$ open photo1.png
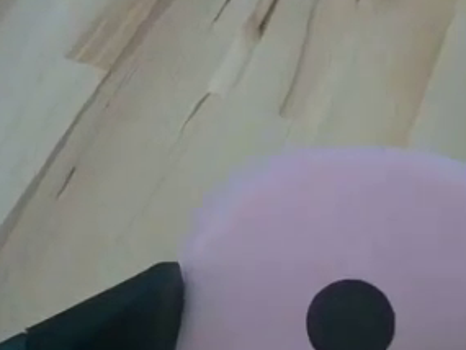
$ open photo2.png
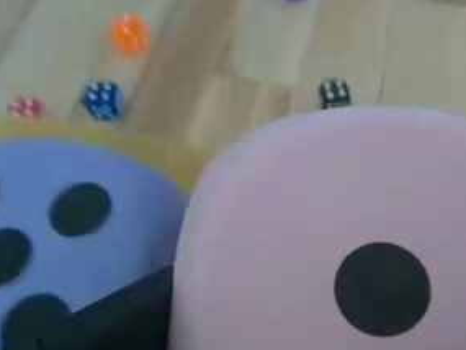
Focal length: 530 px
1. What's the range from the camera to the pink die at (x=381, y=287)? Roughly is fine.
0.09 metres
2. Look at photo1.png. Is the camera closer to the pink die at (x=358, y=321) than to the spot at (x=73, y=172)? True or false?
True
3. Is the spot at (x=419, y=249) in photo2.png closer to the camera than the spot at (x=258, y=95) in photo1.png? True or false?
True
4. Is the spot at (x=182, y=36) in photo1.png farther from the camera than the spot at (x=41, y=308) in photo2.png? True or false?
True
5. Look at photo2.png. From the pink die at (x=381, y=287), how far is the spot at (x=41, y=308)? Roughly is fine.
0.09 metres
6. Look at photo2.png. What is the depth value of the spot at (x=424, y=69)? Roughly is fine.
0.27 metres
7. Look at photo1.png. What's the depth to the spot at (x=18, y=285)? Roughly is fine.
0.19 metres
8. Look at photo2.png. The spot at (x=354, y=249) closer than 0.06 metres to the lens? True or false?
False
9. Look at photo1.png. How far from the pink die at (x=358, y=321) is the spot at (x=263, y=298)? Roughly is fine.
0.02 metres
